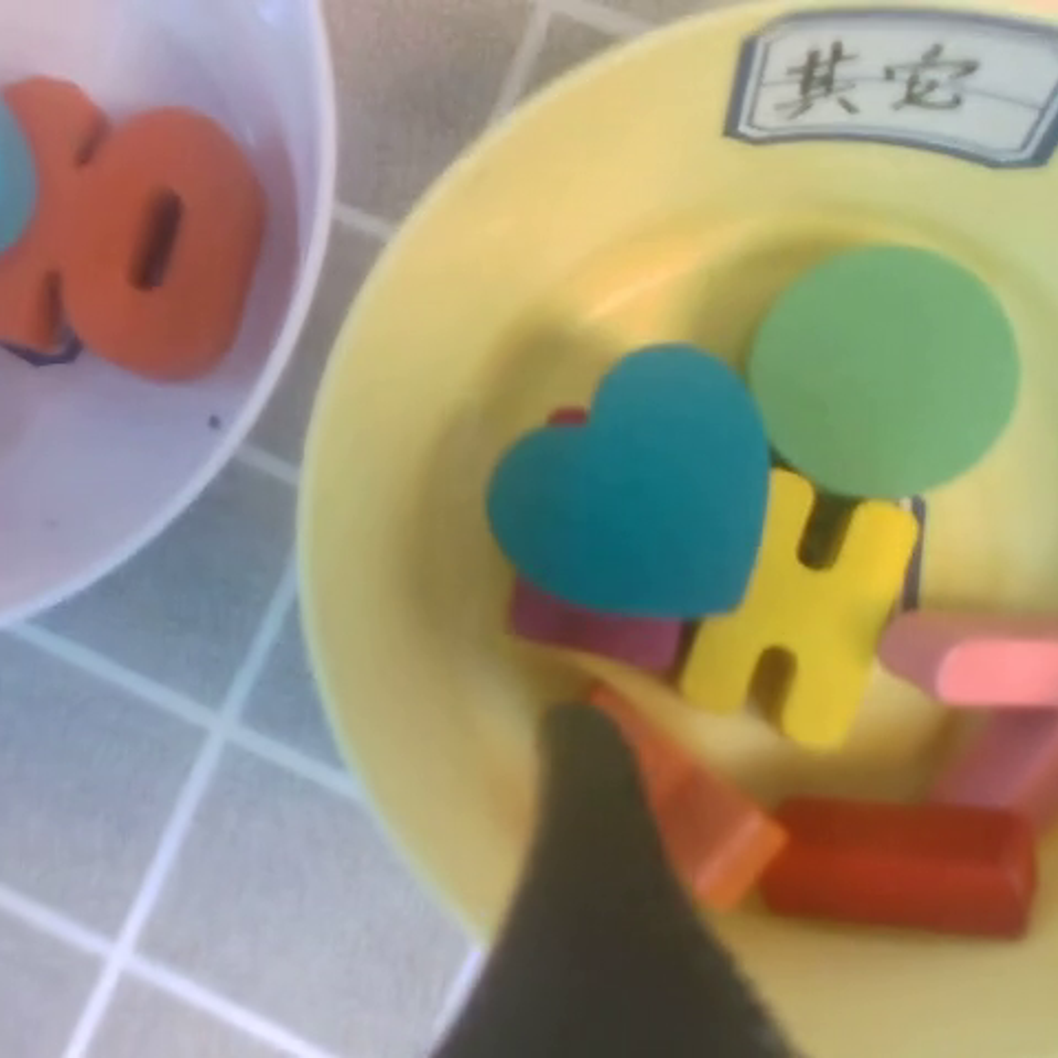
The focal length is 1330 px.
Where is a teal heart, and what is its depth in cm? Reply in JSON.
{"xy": [642, 486], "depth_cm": 16.8}
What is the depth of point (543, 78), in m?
0.197
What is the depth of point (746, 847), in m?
0.164
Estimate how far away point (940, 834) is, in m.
0.167
